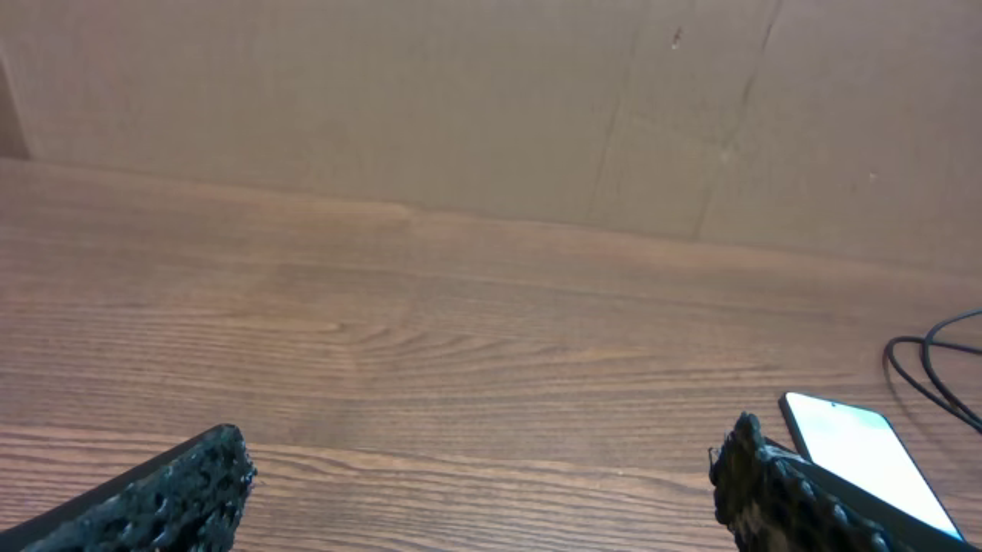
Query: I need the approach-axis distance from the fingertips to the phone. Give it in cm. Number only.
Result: 19.5
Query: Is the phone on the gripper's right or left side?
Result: right
